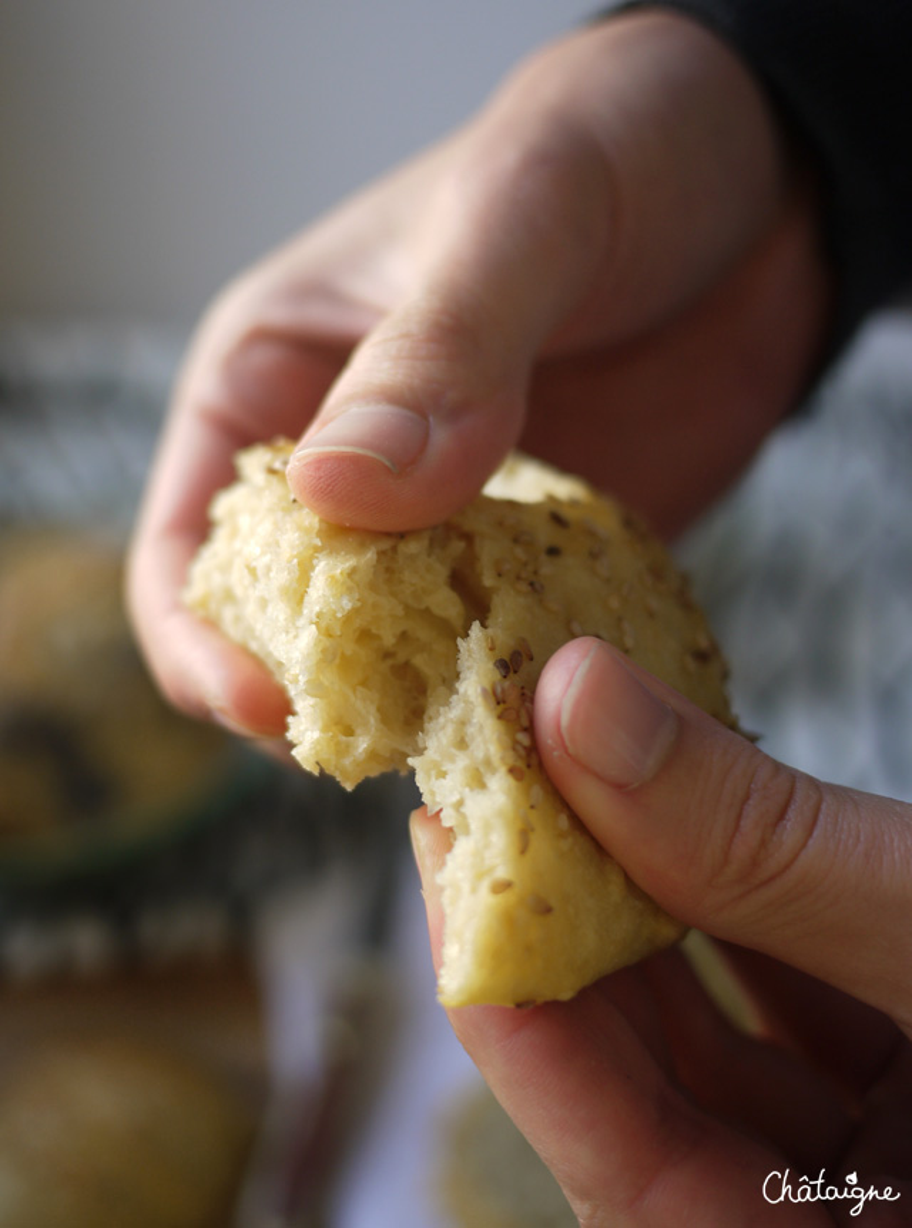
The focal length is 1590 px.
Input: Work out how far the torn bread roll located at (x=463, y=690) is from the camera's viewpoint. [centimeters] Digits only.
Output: 19.2
